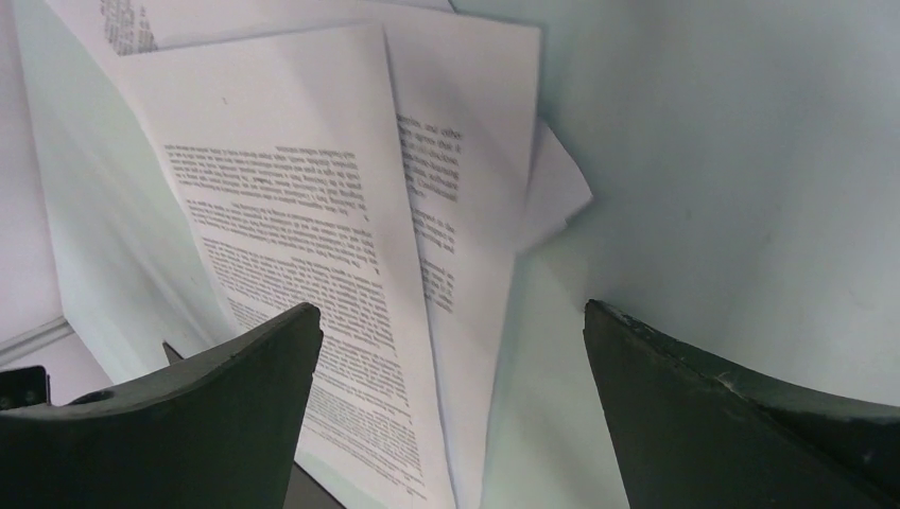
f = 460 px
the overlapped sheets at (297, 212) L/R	Left
